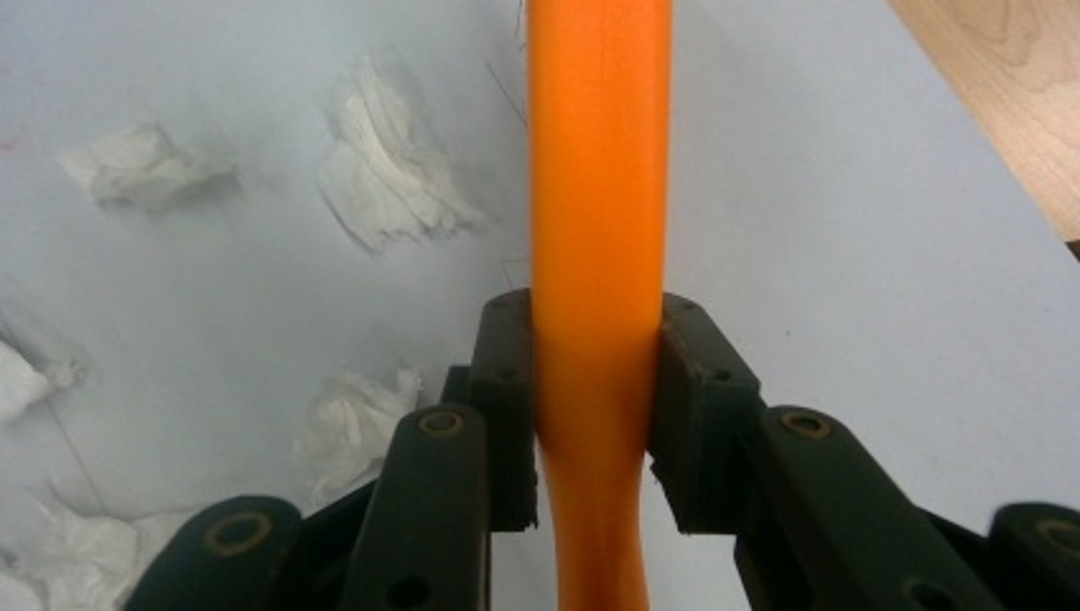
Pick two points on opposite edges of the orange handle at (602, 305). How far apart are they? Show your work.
Real size: about 2.1 cm
Edges: (533, 305), (660, 305)
Size in pixels = 660 - 533 = 127 px
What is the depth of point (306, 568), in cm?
6.0
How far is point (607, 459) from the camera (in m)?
0.093
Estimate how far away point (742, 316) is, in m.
0.175
